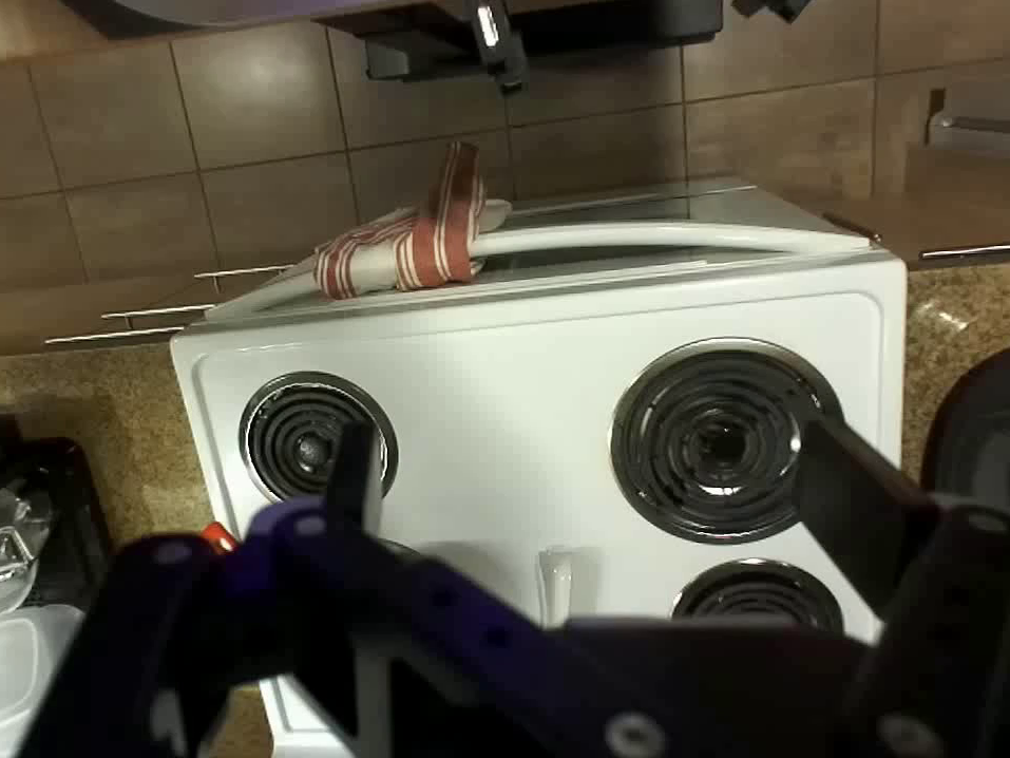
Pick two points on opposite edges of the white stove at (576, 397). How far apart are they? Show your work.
Real size: about 74.7 cm
Edges: (179, 375), (899, 416)
Apparent size = sqrt((899 - 179)^2 + (416 - 375)^2) = 721 px
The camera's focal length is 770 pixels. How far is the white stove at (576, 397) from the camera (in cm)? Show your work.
Distance = focal length * real size / apparent size = 770 * 74.7 / 721 = 79.8 cm
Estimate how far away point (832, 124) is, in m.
1.478
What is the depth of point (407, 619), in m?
0.088
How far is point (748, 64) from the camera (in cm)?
146.8
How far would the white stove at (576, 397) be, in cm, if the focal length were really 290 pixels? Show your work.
Distance = focal length * real size / apparent size = 290 * 74.7 / 721 = 30.0 cm
